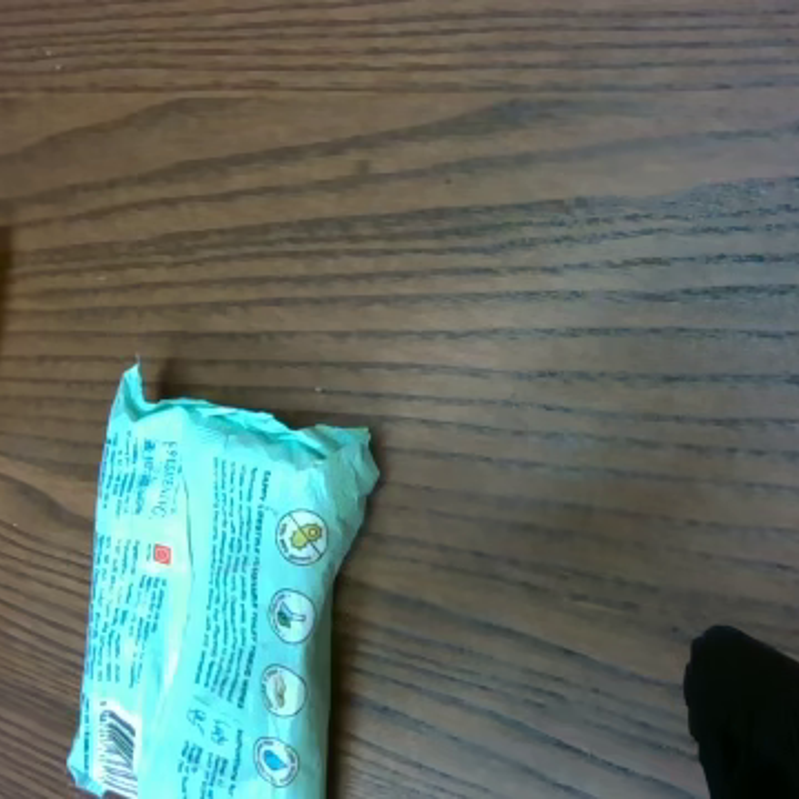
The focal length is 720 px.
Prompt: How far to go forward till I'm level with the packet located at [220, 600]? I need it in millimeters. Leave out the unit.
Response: 69

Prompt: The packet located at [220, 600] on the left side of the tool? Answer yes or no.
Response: Yes

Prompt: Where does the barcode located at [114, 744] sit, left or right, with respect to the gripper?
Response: left

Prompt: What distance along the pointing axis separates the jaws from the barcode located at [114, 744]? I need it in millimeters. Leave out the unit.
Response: 64

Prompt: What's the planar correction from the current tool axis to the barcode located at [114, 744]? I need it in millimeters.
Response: 62 left, 94 down

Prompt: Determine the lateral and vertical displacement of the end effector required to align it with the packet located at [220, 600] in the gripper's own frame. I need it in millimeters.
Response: 31 left, 48 down

